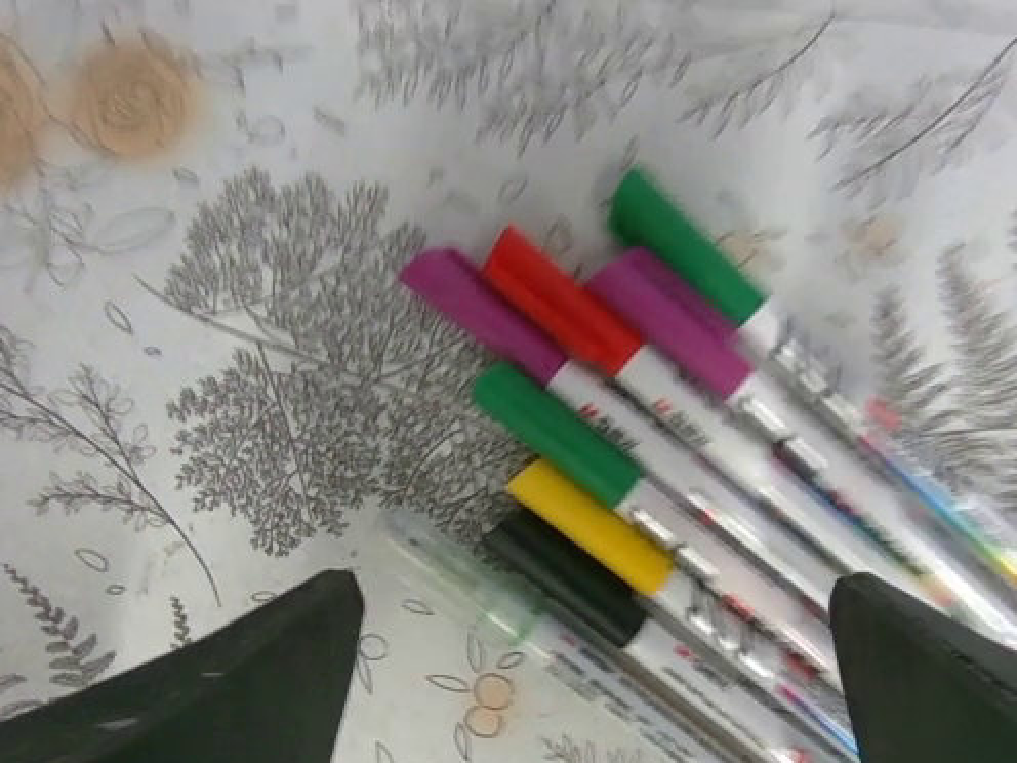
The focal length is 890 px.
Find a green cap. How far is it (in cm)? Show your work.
Pixel: (646, 220)
Endpoints: (615, 189), (745, 318)
Size in the image = √((745 − 615)² + (318 − 189)²) = 183 px
True size ≈ 4.1 cm
Depth = focal length × true size / size in the image = 890 × 4.1 / 183 = 19.9 cm
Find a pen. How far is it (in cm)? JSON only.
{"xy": [497, 597], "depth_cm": 20.8}
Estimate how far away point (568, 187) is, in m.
0.207
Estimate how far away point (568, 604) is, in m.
0.206
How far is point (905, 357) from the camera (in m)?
0.208
